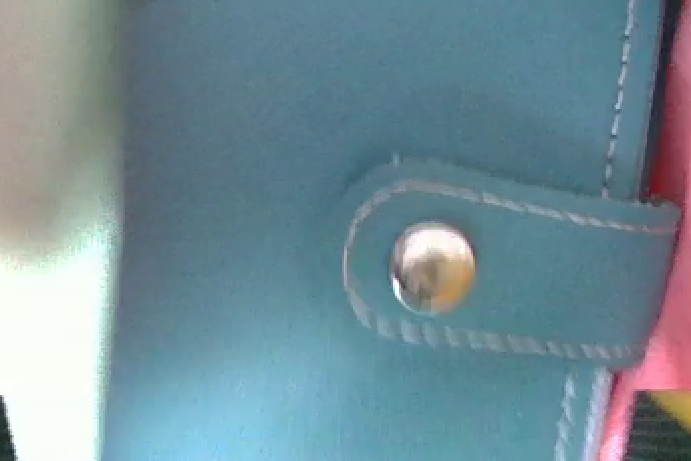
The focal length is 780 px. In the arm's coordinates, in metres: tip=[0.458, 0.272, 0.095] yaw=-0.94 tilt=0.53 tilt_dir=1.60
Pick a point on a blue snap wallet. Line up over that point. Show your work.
Blue snap wallet: pixel (376, 148)
Where the gripper would land: (350, 397)
Gap right in the image ≈ 0.003 m
Gap up in the image ≈ 0.033 m
Image right, in the arm's axes = (cos(yaw), sin(yaw)) = (cos(-0.94), sin(-0.94)) = (0.590, -0.808)
Image up, in the arm's axes = (-sin(yaw), cos(yaw)) = (0.808, 0.590)
Move = gap right × image right + gap up × image up = 0.003 × (0.590, -0.808) + 0.033 × (0.808, 0.590) = (0.028, 0.017) m
Goal = tip + move = (0.458, 0.272) + (0.028, 0.017) = (0.486, 0.289) m
Distance to move = √(0.028² + 0.017²) = 0.033 m
Lined up before the move (within 0.02 m)? 0.033 ≥ 0.02, so no
